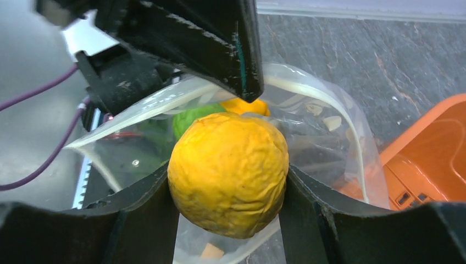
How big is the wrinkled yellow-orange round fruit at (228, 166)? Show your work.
Physical span ≈ 5.1 cm
Edge pixels: (213, 233), (241, 116)
Span in the image = √((241 − 213)² + (233 − 116)²) = 120 px
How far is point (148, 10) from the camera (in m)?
0.097
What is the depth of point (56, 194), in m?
0.331
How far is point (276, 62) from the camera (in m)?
0.433
